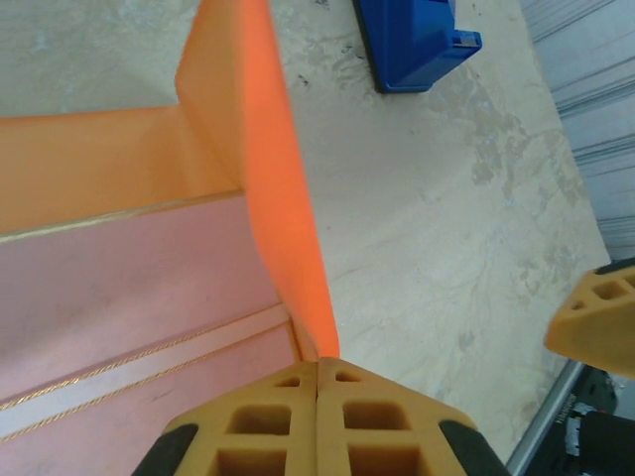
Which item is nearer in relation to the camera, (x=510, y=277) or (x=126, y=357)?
(x=126, y=357)

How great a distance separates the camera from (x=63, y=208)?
0.613ft

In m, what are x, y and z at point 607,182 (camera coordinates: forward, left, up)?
(0.555, -0.427, 0.076)

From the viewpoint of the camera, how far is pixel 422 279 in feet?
1.044

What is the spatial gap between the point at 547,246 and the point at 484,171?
132 mm

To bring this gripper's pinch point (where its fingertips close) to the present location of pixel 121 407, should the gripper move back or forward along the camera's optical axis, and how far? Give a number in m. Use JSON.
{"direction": "forward", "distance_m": 0.037}

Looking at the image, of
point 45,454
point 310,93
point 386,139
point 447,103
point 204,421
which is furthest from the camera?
point 447,103

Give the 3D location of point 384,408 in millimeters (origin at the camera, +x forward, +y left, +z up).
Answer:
(71, -13, -32)

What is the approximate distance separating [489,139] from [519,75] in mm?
117

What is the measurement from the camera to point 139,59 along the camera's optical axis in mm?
215

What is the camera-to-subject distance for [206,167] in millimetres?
228

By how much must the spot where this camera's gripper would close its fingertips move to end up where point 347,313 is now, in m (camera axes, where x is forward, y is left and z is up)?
(0.179, -0.023, -0.021)

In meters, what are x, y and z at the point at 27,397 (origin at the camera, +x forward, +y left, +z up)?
(0.117, 0.088, -0.050)

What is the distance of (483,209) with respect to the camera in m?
0.378

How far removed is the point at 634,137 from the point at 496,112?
0.251 meters

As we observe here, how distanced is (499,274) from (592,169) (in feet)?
1.046

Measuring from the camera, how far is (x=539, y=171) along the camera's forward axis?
447 mm

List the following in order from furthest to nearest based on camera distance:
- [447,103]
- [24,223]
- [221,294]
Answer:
[447,103]
[24,223]
[221,294]

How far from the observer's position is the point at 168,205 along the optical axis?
0.484ft

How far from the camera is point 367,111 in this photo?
307 mm

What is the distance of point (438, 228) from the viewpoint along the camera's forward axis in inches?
13.26

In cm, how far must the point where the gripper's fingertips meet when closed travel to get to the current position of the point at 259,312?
7.2

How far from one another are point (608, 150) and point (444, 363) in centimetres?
43.5

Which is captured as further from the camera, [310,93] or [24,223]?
[310,93]

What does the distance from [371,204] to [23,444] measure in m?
0.241

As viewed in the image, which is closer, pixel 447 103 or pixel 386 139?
pixel 386 139

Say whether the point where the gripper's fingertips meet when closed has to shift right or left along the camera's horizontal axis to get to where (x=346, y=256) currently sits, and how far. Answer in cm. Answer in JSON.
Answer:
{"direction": "right", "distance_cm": 2.3}
